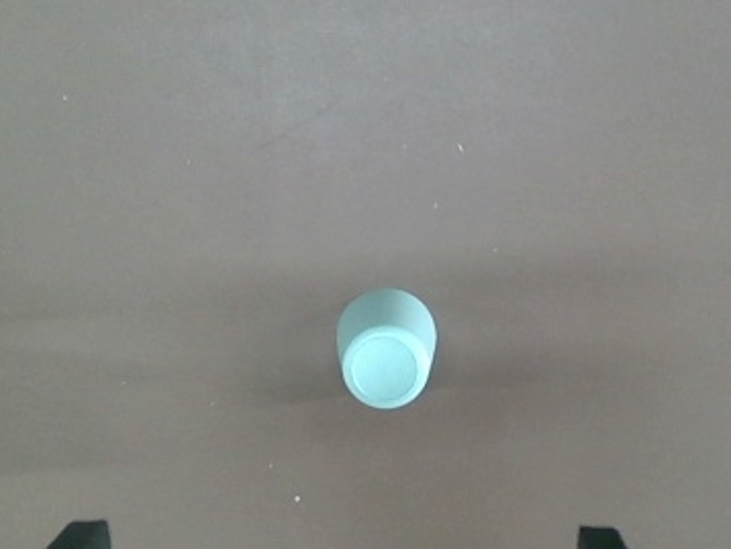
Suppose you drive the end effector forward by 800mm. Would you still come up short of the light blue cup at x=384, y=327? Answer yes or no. no
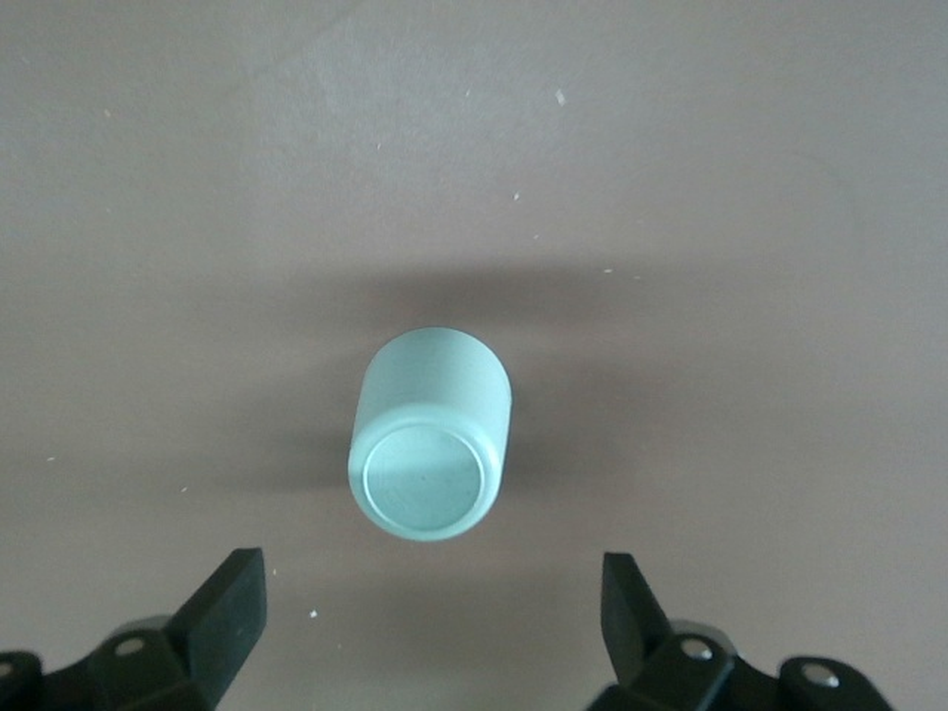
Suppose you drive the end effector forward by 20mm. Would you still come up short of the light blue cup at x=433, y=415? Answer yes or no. yes
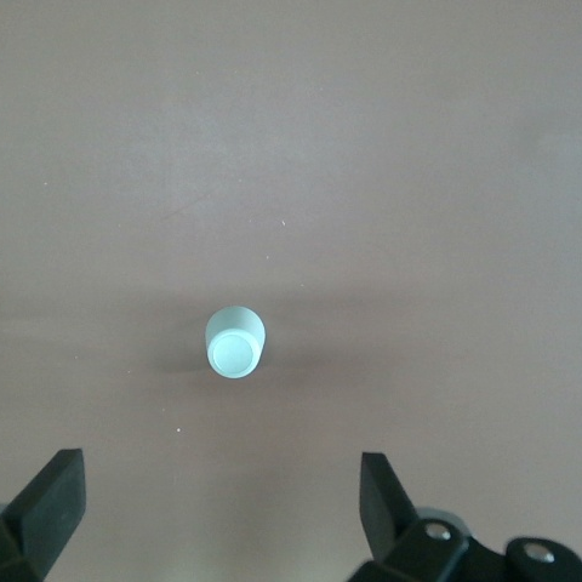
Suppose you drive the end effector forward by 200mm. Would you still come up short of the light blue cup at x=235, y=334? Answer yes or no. yes
